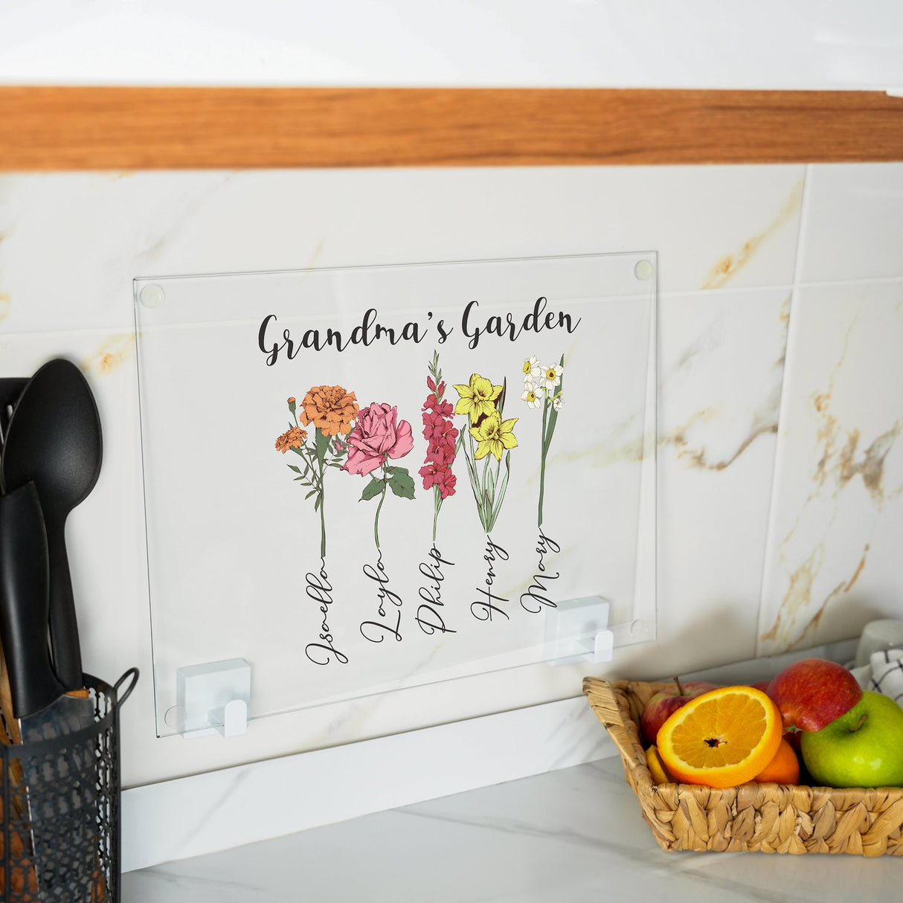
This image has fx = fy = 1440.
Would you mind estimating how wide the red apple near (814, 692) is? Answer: approx. 6.2 cm
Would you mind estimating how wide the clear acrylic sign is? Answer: approx. 35.3 cm
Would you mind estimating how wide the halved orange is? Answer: approx. 8.6 cm
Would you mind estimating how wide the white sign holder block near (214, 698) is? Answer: approx. 5.7 cm
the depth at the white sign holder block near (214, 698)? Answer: approx. 94.9 cm
